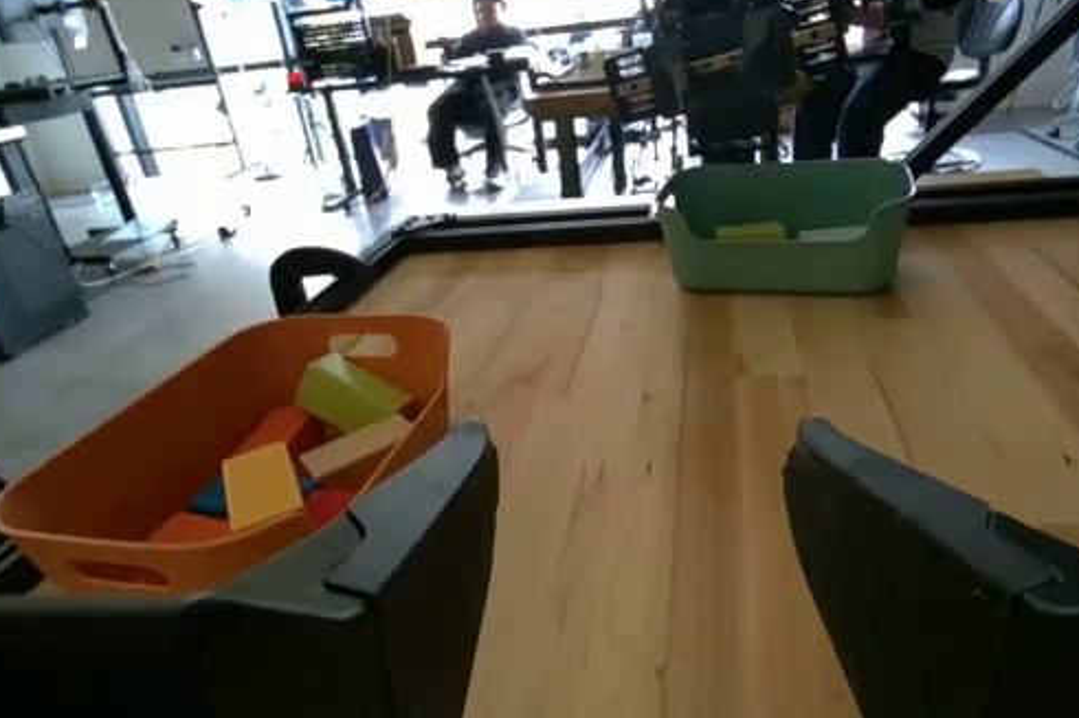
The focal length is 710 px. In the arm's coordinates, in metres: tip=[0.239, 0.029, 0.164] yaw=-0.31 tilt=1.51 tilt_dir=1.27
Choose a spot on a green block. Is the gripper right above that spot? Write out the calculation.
Green block: at (343, 396)
Spot straight below the gripper: below the image
Offset right in the image ≈ -0.154 m
Offset up in the image ≈ 0.257 m
Image right, in the arm's axes = (cos(yaw), sin(yaw)) = (cos(-0.31), sin(-0.31)) = (0.952, -0.305)
Image up, in the arm's axes = (-sin(yaw), cos(yaw)) = (0.305, 0.952)
Move = offset right · image right + offset up · image up = -0.154 · (0.952, -0.305) + 0.257 · (0.305, 0.952) = (-0.068, 0.292) m
Target = tip + move = (0.239, 0.029) + (-0.068, 0.292) = (0.171, 0.321) m
Distance to move = √((-0.068)² + 0.292²) = 0.300 m
Lined up (within 0.02 m)? 0.300 ≥ 0.02, so no
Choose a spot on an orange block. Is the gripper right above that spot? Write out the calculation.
Orange block: at (262, 495)
Spot straight below the gripper: below the image
Offset right in the image ≈ -0.156 m
Offset up in the image ≈ 0.157 m
Image right, in the arm's axes = (cos(yaw), sin(yaw)) = (cos(-0.31), sin(-0.31)) = (0.952, -0.305)
Image up, in the arm's axes = (-sin(yaw), cos(yaw)) = (0.305, 0.952)
Move = offset right · image right + offset up · image up = -0.156 · (0.952, -0.305) + 0.157 · (0.305, 0.952) = (-0.101, 0.197) m
Target = tip + move = (0.239, 0.029) + (-0.101, 0.197) = (0.138, 0.226) m
Distance to move = √((-0.101)² + 0.197²) = 0.221 m
Lined up (within 0.02 m)? 0.221 ≥ 0.02, so no
